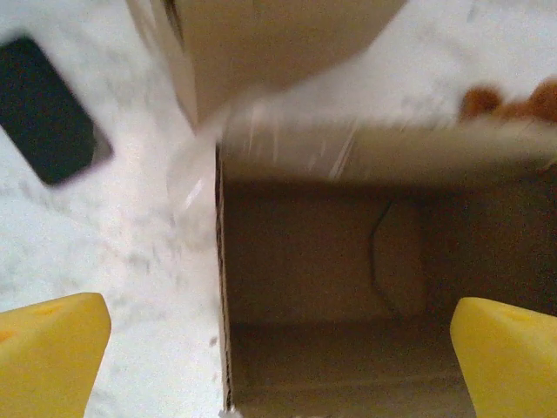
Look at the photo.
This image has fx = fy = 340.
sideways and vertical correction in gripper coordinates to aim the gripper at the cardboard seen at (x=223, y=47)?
Move the gripper 0.038 m left and 0.055 m up.
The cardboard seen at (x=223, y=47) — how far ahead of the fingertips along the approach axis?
Around 0.166 m to go.
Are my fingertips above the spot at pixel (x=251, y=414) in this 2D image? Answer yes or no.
Yes.
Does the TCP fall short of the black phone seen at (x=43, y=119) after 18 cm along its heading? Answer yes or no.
Yes.
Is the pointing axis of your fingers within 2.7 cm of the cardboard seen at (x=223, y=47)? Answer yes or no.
No.
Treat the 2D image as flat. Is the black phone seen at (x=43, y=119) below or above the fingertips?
The black phone seen at (x=43, y=119) appears above the fingertips in the 2D image.
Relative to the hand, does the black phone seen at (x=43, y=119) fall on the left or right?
Easy: left.
